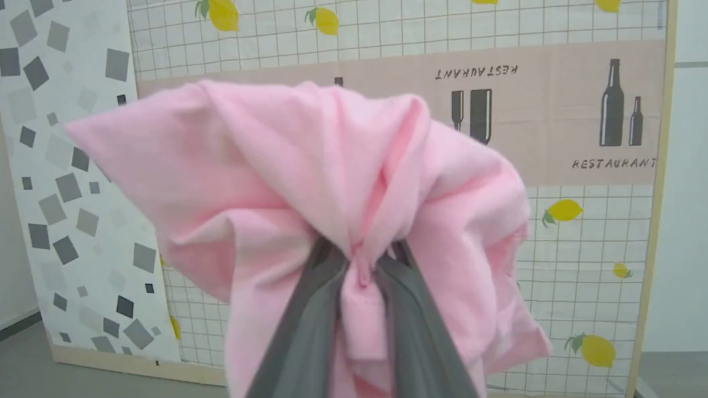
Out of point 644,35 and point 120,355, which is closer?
point 644,35

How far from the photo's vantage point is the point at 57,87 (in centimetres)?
86.0

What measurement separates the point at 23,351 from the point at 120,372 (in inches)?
20.59

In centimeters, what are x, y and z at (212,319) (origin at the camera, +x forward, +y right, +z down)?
(94.7, -41.8, 35.5)

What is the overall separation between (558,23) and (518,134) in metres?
0.240

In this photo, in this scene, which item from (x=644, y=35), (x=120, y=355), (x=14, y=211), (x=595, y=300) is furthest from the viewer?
(x=14, y=211)

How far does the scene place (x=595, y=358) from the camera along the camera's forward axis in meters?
0.782

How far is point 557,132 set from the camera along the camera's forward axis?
2.334 ft

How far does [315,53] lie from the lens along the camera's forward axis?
2.455ft

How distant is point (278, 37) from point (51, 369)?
139.3 centimetres

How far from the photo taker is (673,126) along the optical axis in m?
0.792

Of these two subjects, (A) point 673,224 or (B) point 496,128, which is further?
(A) point 673,224

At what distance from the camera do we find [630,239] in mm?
723

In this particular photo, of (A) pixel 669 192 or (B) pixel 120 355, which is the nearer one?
(A) pixel 669 192

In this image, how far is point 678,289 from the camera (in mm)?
864

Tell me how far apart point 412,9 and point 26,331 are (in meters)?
1.971

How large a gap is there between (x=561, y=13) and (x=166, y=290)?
123.0 cm

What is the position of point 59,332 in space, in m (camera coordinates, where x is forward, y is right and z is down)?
(1.081, -1.034, 0.473)

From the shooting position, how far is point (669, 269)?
2.812 feet

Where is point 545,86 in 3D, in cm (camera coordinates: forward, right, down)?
(69.9, 41.2, -24.4)

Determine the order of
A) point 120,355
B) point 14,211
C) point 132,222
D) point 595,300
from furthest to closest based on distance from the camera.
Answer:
point 14,211, point 120,355, point 132,222, point 595,300

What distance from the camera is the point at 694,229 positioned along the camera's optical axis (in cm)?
82.9

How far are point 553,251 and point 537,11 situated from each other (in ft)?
1.742
